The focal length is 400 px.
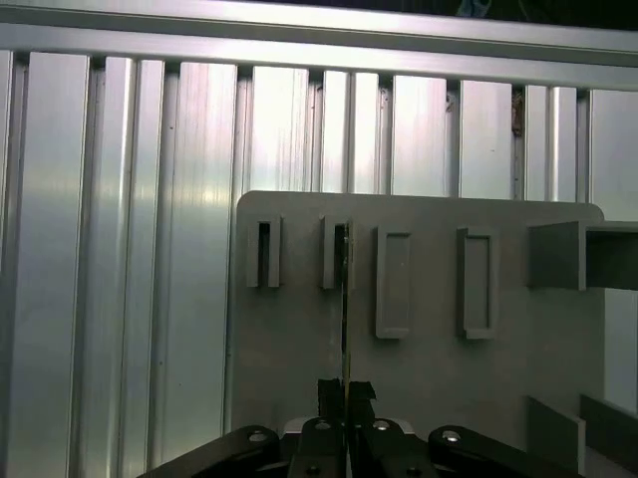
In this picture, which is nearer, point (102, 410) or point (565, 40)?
point (102, 410)

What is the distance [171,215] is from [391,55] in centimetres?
15.3

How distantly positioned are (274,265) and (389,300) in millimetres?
61

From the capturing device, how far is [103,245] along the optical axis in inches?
8.33

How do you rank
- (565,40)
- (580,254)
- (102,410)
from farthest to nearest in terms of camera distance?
(565,40)
(102,410)
(580,254)

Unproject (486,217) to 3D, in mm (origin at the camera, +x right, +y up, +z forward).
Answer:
(94, 15, 217)

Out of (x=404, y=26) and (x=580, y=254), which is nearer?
(x=580, y=254)

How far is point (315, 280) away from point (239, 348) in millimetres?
53

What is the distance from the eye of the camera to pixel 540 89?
23.1 cm

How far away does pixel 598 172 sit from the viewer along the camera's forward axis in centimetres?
23.2

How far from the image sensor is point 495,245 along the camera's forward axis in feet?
0.677

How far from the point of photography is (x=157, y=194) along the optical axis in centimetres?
21.5

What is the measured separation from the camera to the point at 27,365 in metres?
0.205

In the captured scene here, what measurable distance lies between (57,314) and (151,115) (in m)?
0.118

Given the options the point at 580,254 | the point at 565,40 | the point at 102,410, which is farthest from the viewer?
the point at 565,40

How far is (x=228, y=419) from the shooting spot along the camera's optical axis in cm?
21.2

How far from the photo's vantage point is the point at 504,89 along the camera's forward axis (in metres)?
0.229

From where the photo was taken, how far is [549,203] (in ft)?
0.728

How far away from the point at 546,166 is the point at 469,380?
0.132 metres

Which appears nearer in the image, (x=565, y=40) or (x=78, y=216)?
(x=78, y=216)

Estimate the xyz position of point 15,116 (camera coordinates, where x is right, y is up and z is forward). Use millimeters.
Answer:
(-164, 70, 212)

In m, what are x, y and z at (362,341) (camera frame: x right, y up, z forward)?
(0.024, -0.051, 0.210)

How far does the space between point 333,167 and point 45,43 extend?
17.0cm
